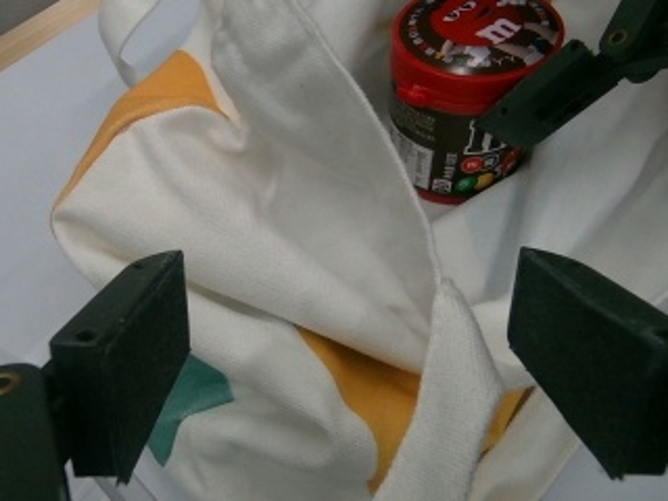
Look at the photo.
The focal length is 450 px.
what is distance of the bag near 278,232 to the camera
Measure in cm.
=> The distance from the camera to the bag near 278,232 is 15 cm.
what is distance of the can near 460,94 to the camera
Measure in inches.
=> The can near 460,94 appears at a camera distance of 7 in.
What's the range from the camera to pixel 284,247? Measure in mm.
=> The z-distance from the camera to pixel 284,247 is 143 mm.
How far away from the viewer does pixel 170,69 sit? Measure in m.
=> From the viewpoint of this photo, pixel 170,69 is 0.20 m away.
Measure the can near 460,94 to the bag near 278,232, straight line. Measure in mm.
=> The can near 460,94 and the bag near 278,232 sit about 85 mm from each other.
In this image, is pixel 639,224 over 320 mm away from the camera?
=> no
